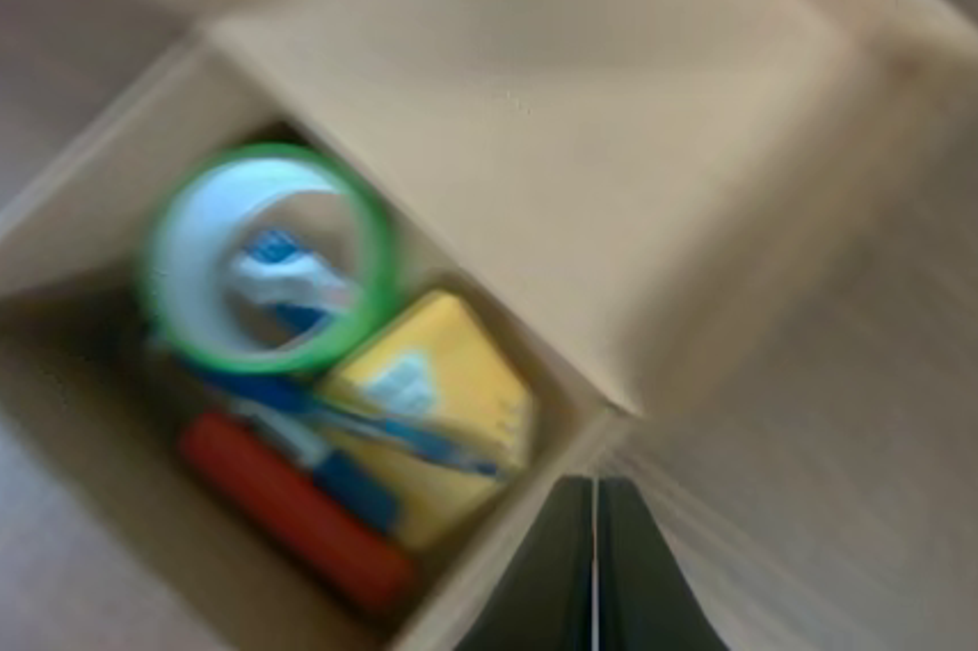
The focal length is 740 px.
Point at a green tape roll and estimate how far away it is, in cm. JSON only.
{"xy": [263, 179], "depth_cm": 31.0}
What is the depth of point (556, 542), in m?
0.07
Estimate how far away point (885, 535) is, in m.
0.32
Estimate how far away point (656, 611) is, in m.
0.06
